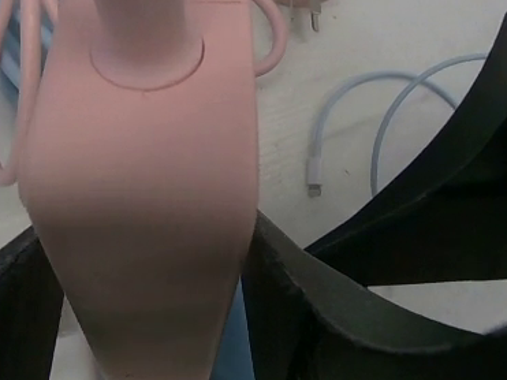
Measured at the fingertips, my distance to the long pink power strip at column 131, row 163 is 7.8 cm.
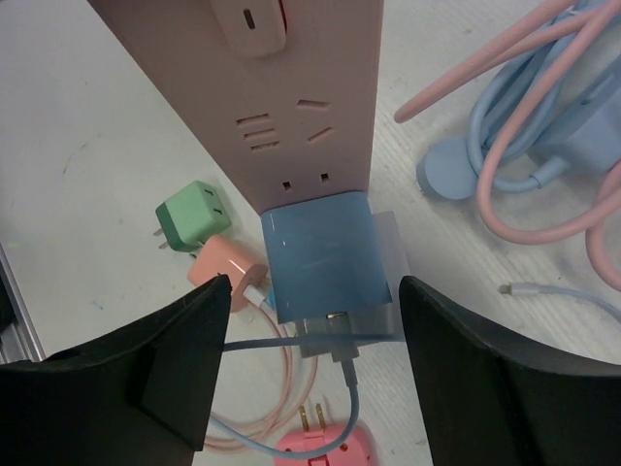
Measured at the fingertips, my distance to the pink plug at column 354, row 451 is 15.0 cm.
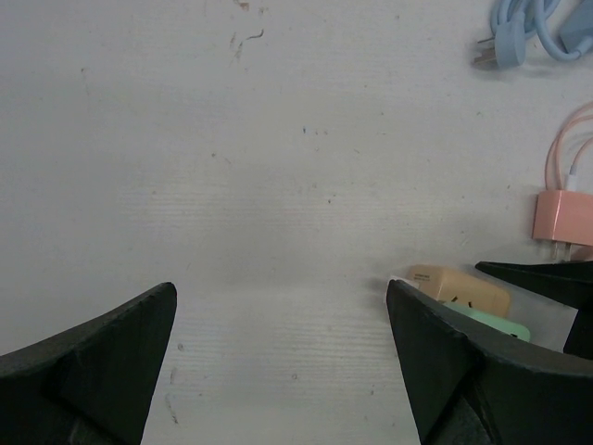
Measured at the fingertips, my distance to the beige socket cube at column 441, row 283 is 14.5 cm.
